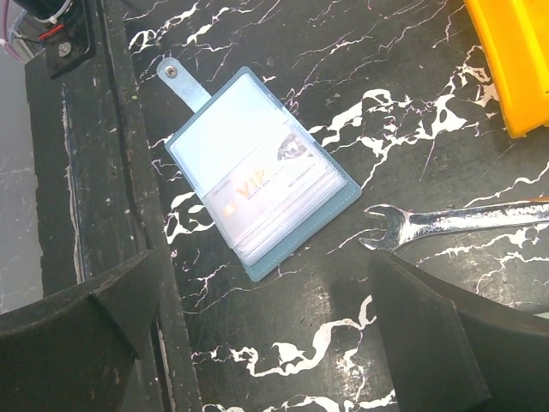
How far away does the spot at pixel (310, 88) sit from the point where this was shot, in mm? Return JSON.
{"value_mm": 306}

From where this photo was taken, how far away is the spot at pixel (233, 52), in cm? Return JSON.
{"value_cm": 34.6}

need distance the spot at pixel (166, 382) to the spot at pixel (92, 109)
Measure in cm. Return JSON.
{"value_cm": 29.7}

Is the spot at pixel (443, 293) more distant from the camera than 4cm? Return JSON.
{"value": true}

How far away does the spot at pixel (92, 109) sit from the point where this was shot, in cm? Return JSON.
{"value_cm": 40.9}

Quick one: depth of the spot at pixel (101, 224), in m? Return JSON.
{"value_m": 0.362}

